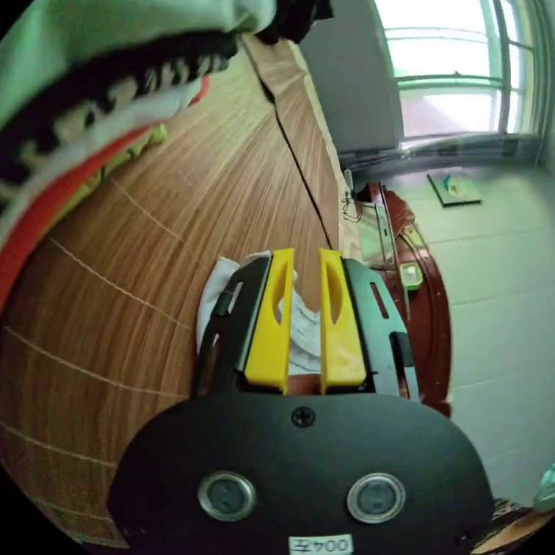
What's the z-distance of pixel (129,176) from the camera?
~18.0 centimeters

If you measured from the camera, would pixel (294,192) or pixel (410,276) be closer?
pixel (294,192)

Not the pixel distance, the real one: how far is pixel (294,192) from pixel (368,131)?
~227.3 centimeters

